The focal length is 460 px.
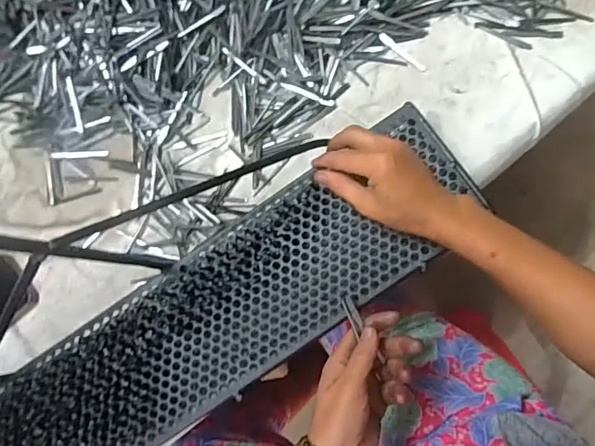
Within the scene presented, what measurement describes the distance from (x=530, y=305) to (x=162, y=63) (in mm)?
507

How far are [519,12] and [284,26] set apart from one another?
0.276 m

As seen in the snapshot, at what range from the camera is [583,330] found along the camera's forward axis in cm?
36.1

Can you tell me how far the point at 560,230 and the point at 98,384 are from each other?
1.032m

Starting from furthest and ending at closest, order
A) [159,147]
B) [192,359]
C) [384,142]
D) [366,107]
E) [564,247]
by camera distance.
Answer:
[564,247], [159,147], [366,107], [192,359], [384,142]

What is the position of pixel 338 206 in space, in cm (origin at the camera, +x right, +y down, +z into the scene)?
(4.4, -1.8, 46.2)

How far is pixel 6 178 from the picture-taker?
64.4 cm

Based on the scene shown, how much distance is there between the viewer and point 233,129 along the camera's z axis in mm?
570

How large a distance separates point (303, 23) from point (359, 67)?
83 mm

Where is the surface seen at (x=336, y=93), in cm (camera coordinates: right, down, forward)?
(4.9, -15.4, 54.0)

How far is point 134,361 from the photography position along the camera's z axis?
47.7cm

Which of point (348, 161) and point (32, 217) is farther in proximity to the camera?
point (32, 217)

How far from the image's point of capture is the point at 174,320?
48.0 centimetres

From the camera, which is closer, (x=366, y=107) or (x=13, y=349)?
(x=366, y=107)

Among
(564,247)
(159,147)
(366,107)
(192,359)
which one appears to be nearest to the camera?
(192,359)

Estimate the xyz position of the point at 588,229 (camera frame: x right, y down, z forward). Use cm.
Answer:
(71.0, 1.4, 102.8)

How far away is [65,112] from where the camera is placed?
0.620 meters

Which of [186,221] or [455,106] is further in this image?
[186,221]

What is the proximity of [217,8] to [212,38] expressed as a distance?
3.9cm

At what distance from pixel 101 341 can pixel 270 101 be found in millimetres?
312

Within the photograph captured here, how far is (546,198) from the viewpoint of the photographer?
1074 mm

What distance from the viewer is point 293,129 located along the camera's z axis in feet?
1.792

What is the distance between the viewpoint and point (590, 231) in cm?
102.6
